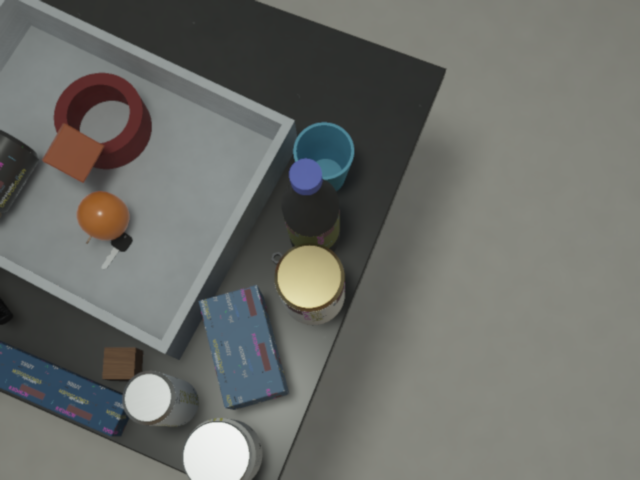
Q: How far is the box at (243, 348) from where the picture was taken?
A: The depth is 32.7 in.
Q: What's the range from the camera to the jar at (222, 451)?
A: The jar at (222, 451) sits about 30.9 in away.
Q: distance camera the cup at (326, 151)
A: The camera is 36.8 in from the cup at (326, 151).
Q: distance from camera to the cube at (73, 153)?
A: Maybe 33.9 in.
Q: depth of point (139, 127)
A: 36.4 in.
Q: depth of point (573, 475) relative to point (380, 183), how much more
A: Close to 19.7 in.
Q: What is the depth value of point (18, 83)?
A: Roughly 39.1 in.
